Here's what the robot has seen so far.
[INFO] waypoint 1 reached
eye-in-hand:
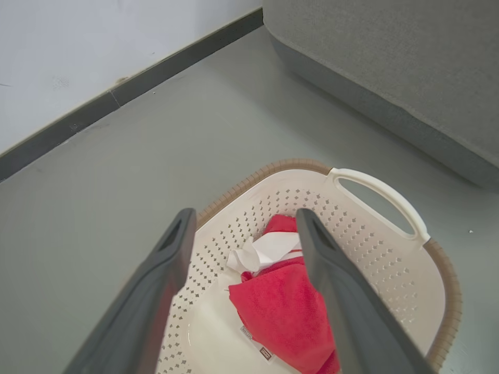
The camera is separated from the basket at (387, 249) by 275 millimeters.
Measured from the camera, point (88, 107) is 545 millimeters away.
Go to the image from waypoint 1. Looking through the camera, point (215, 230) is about 309 millimeters away.
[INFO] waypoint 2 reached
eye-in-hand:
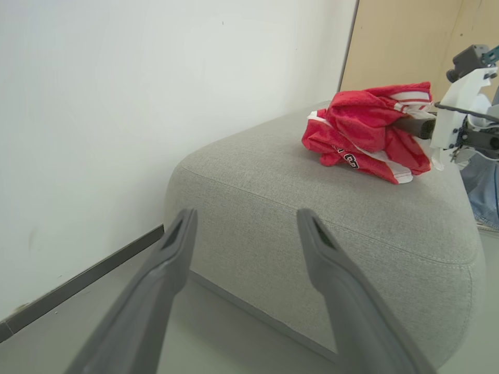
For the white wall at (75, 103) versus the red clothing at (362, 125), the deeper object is the white wall.
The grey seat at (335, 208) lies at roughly 383 millimeters from the camera.
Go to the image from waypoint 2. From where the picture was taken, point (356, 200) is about 389 millimeters away.
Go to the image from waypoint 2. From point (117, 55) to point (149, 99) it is 123 millimeters.
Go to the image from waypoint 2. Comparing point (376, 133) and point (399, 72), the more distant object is point (399, 72).
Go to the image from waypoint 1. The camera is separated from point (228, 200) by 294 millimeters.
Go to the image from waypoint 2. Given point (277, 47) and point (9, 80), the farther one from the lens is point (277, 47).
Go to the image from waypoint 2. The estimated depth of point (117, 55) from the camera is 517 millimeters.
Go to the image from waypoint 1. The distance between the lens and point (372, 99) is 400 millimeters.
